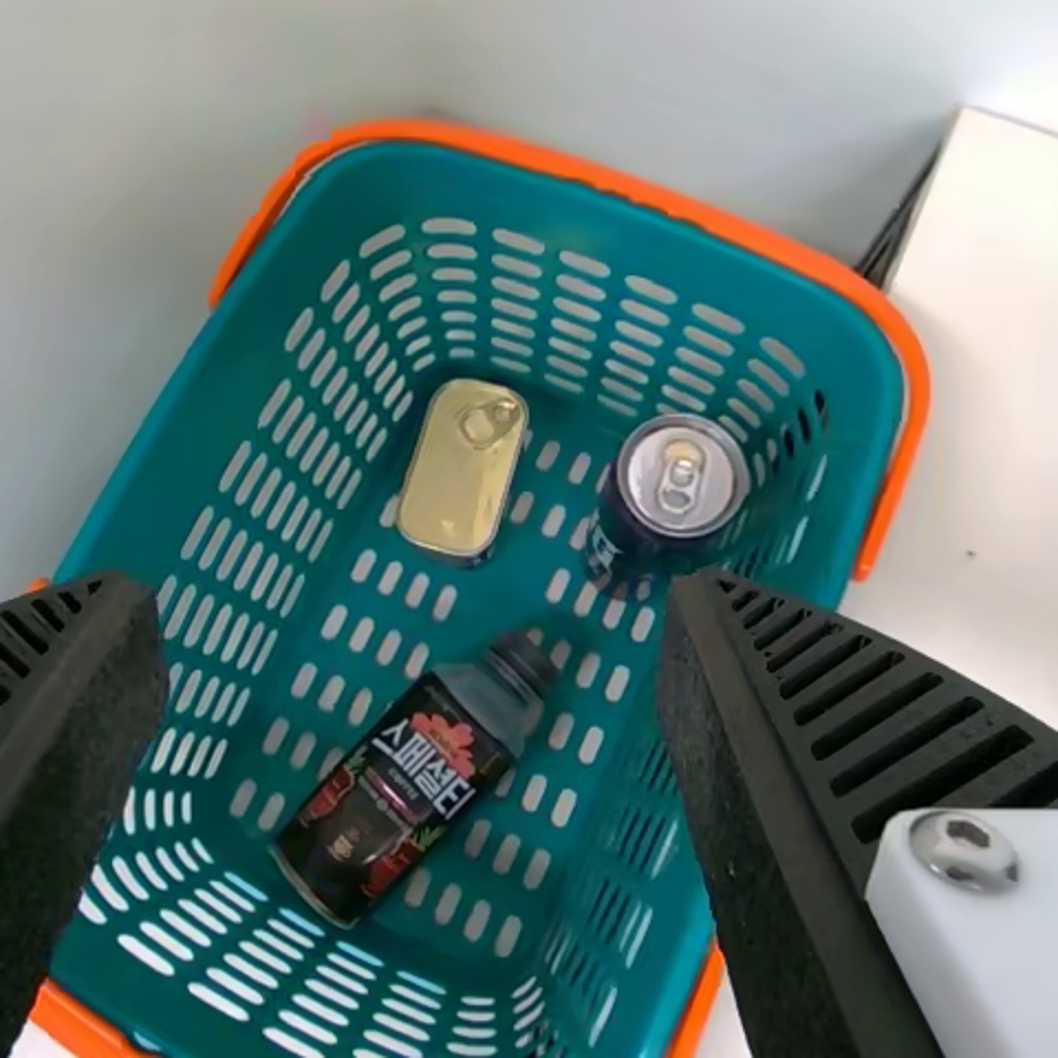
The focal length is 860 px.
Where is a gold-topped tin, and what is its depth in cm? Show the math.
Pixel: (461, 468)
Opposite edges: (435, 553), (487, 382)
Size in the image = sqrt((487 - 435)^2 + (553 - 382)^2) = 179 px
Real size: about 10.2 cm
Depth = focal length * real size / size in the image = 860 * 10.2 / 179 = 49.0 cm
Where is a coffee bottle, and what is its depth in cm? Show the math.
Pixel: (406, 783)
Opposite edges: (300, 894), (536, 647)
Size in the image = sqrt((536 - 300)^2 + (894 - 647)^2) = 342 px
Real size: about 16.3 cm
Depth = focal length * real size / size in the image = 860 * 16.3 / 342 = 41.0 cm
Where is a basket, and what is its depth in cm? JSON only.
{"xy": [100, 552], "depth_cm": 31.5}
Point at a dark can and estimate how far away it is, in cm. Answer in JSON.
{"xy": [684, 474], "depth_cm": 36.3}
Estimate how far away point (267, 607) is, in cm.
45.5
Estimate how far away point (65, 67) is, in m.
0.327
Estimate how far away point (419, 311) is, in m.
0.472
